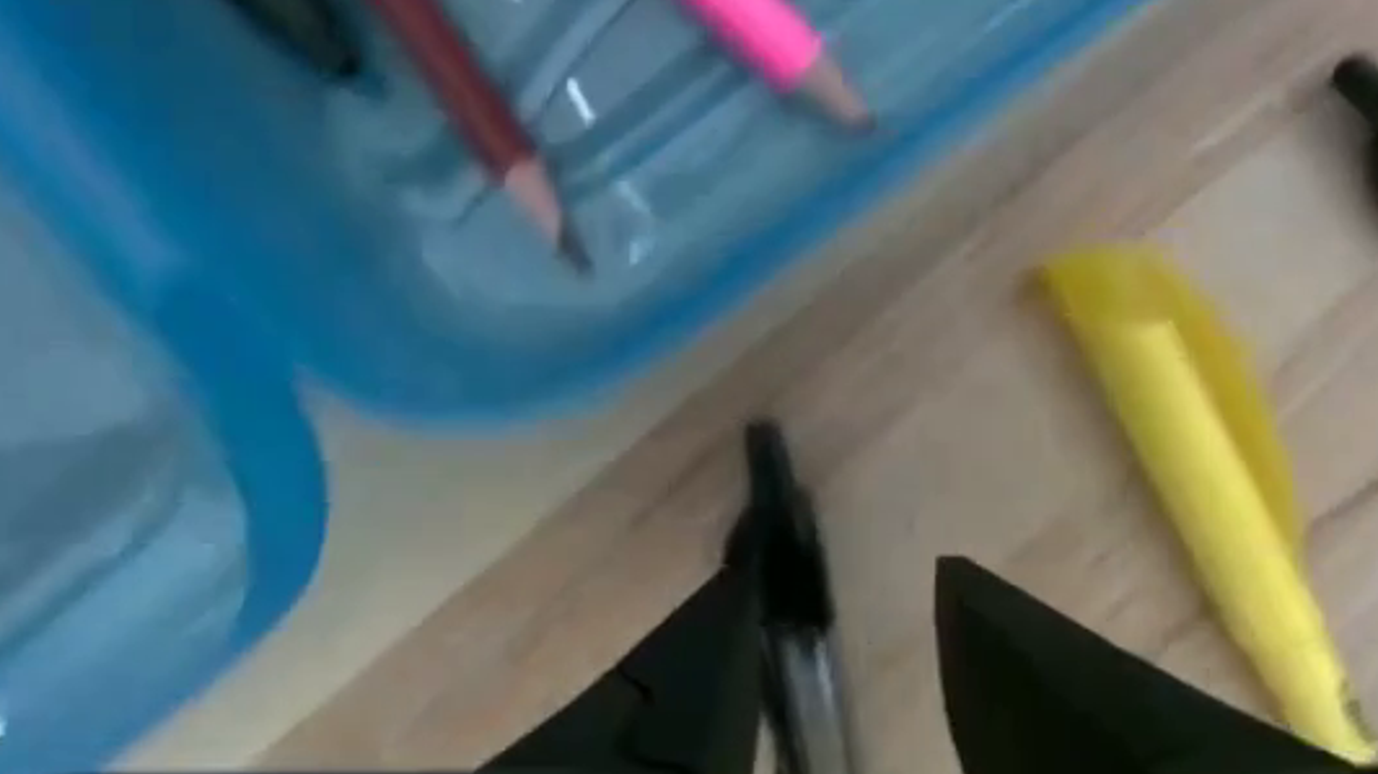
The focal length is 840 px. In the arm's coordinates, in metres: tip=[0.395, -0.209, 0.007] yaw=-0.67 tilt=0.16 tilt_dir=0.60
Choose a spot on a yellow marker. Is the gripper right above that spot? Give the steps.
Yellow marker: pixel (1210, 469)
Spot straight below the gripper: (835, 576)
Gap right in the image ≈ 0.047 m
Gap up in the image ≈ 0.014 m
Image right, in the arm's axes = (cos(yaw), sin(yaw)) = (cos(-0.67), sin(-0.67)) = (0.784, -0.621)
Image up, in the arm's axes = (-sin(yaw), cos(yaw)) = (0.621, 0.784)
Move = gap right · image right + gap up · image up = 0.047 · (0.784, -0.621) + 0.014 · (0.621, 0.784) = (0.046, -0.018) m
New position = tip + move = (0.395, -0.209) + (0.046, -0.018) = (0.441, -0.227) m
Distance to move = √(0.046² + (-0.018)²) = 0.049 m
Lined up (within 0.02 m)? 0.049 ≥ 0.02, so no
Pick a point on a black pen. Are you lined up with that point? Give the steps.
Black pen: pixel (793, 622)
Spot straight below the gripper: (835, 576)
Gap right in the image ≈ -0.006 m
Gap up in the image ≈ -0.006 m
Image right, in the arm's axes = (cos(yaw), sin(yaw)) = (cos(-0.67), sin(-0.67)) = (0.784, -0.621)
Image up, in the arm's axes = (-sin(yaw), cos(yaw)) = (0.621, 0.784)
Move = gap right · image right + gap up · image up = -0.006 · (0.784, -0.621) + (-0.006) · (0.621, 0.784) = (-0.008, -0.001) m
New position = tip + move = (0.395, -0.209) + (-0.008, -0.001) = (0.387, -0.210) m
Distance to move = √((-0.008)² + (-0.001)²) = 0.008 m
Lined up (within 0.02 m)? 0.008 < 0.02, so yes
